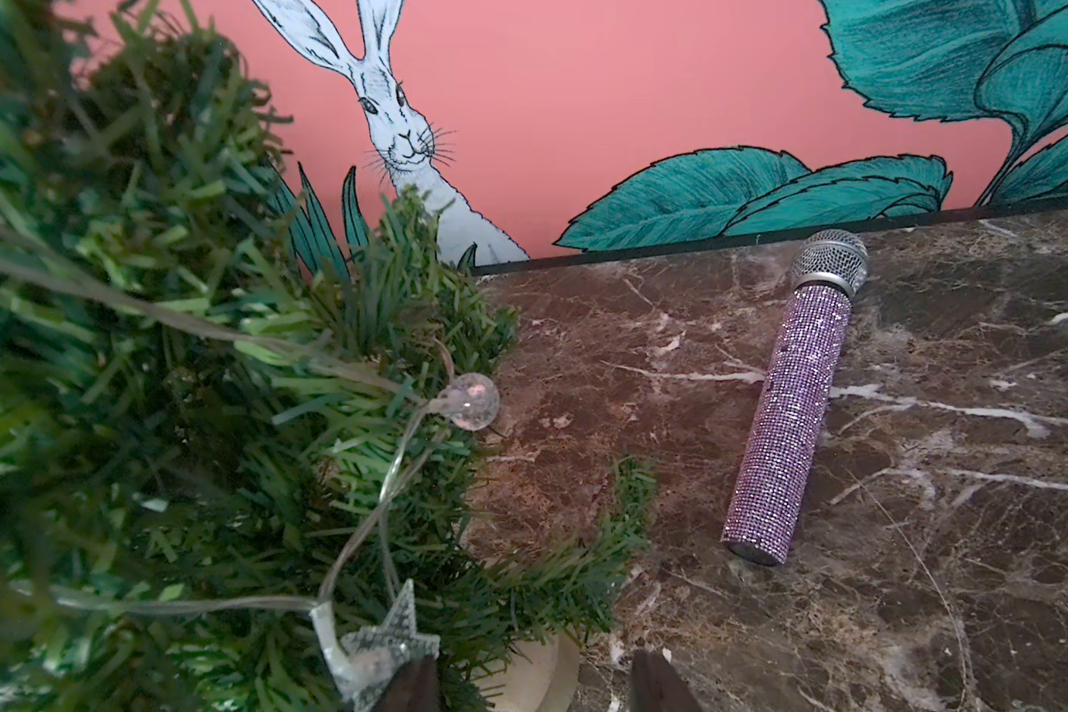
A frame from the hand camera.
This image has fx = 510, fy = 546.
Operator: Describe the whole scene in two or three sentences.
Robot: A sparkly pinkish-purple microphone lies on a brown marble-patterned surface with pale veins. On the left is artificial greenery draped with a clear string of lights, including a round one and a star-shaped one. Behind them is a pink backdrop illustrated with a white rabbit and large teal leaves.
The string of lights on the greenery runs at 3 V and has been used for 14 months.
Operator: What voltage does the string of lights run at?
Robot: 3 V
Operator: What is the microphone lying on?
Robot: A brown marble-patterned surface
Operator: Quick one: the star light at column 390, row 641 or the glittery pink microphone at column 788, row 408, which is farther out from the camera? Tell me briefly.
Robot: the glittery pink microphone
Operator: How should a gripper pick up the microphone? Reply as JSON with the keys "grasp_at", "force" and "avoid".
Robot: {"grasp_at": "middle of the handle, across its narrow side", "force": "gentle but firm", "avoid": "squeezing the mesh head or scraping the sparkly covering"}
